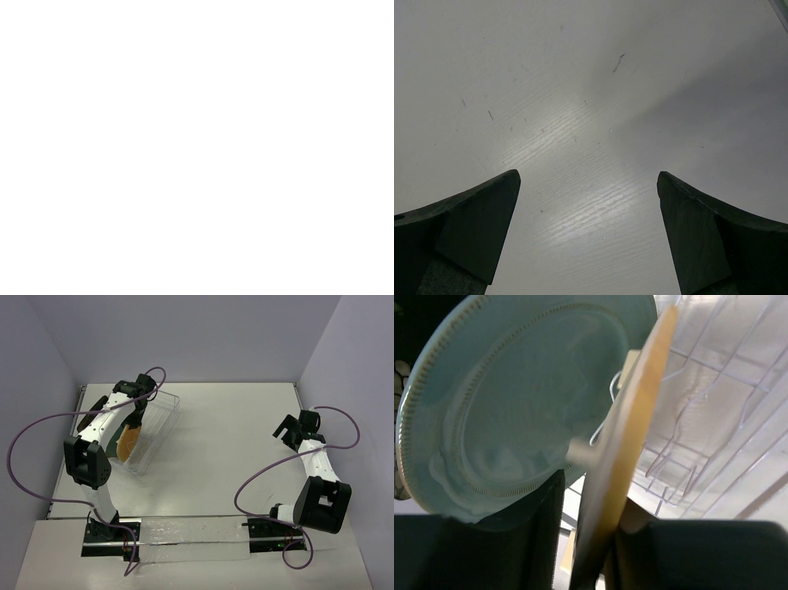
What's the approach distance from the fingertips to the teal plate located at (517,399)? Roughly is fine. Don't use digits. Four centimetres
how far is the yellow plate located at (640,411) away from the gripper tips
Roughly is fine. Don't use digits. Eight centimetres
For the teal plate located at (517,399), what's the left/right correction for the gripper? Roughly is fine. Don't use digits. Left by four centimetres
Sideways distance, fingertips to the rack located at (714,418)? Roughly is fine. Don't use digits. Right by thirteen centimetres
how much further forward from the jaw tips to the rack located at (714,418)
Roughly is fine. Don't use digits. Ten centimetres
